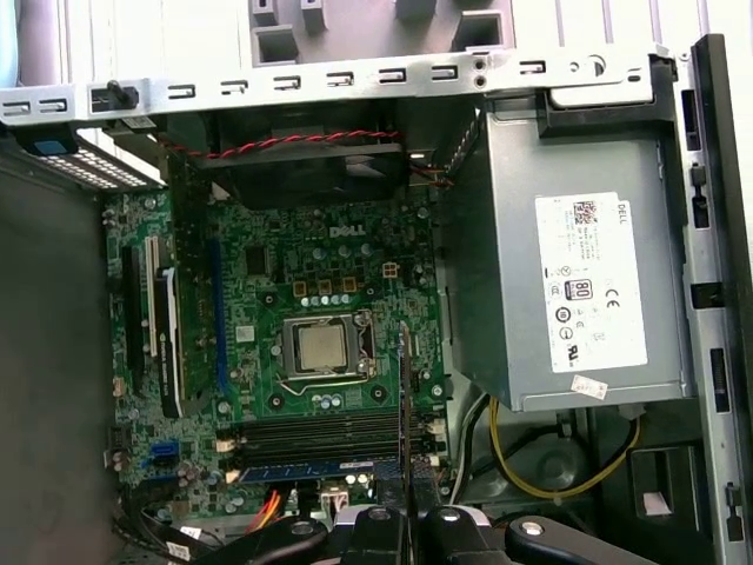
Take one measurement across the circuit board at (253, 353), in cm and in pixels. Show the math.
Real size ≈ 24.0 cm
Edges: (113, 355), (439, 352)
Size in pixels = sqrt((439 - 113)^2 + (355 - 352)^2) = 326 px
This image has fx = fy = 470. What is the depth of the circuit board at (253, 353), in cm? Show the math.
Distance from the camera = focal length * real size / size in pixels = 470 * 24.0 / 326 = 34.6 cm
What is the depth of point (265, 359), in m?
0.343
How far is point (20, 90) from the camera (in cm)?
19.1
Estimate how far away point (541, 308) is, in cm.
20.5
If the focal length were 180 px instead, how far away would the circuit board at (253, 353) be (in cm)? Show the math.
Distance from the camera = focal length * real size / size in pixels = 180 * 24.0 / 326 = 13.3 cm
